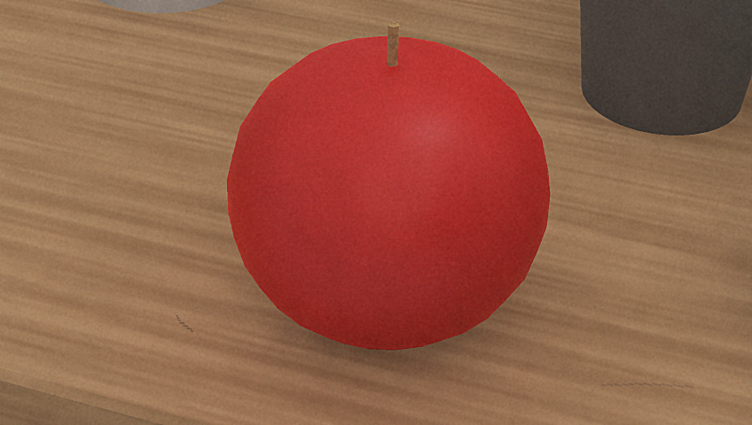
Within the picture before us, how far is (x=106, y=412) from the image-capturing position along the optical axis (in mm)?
351

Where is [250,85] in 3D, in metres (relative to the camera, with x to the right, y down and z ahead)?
(-0.039, -0.040, 0.467)

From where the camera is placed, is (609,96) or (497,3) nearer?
(609,96)

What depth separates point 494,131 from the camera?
1.092 feet

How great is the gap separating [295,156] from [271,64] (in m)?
0.154

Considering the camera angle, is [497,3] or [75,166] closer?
[75,166]

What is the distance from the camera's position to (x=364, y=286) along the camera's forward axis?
32.8 centimetres

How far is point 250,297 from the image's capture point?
15.06 inches

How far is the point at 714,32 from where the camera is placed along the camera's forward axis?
0.423 m

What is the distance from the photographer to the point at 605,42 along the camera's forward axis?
439 mm

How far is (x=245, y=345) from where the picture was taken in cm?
36.7

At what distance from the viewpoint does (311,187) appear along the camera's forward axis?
0.325 meters

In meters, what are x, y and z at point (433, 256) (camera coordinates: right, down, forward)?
(0.013, 0.010, 0.325)

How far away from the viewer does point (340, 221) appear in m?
0.323

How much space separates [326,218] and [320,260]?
0.010 m

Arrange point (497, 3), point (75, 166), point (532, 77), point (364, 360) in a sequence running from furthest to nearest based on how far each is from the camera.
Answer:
point (497, 3), point (532, 77), point (75, 166), point (364, 360)

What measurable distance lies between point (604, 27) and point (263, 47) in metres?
0.115

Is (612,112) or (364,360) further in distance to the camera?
(612,112)

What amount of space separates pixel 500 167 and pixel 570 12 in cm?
19.3

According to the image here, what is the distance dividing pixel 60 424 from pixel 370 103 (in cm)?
11.1

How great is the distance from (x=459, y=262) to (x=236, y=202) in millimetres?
55

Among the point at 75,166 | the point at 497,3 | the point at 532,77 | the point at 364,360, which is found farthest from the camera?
the point at 497,3

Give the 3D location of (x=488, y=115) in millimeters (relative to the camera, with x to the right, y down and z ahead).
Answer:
(25, -22, 334)
